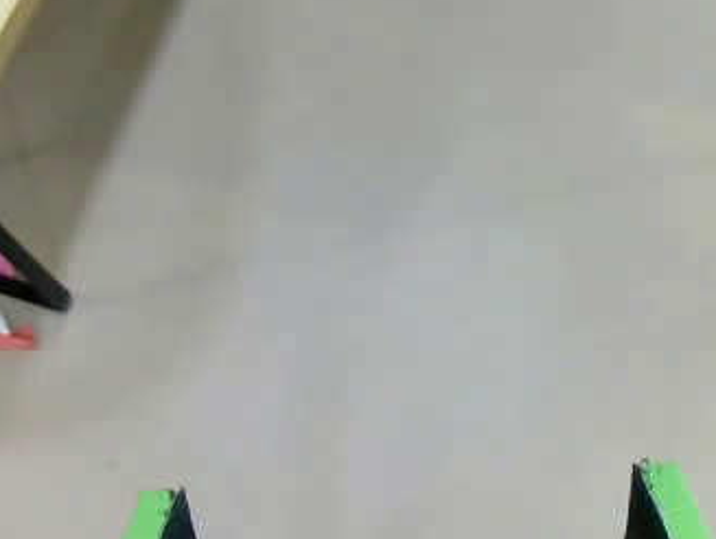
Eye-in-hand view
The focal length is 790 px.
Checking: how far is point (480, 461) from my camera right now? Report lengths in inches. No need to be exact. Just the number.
15
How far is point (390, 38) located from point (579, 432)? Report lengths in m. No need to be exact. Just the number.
0.26
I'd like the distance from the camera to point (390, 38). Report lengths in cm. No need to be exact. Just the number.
48
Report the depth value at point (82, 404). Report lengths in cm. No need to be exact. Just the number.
40
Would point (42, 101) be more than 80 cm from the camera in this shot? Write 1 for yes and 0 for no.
0
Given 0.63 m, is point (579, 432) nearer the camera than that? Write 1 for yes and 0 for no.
1
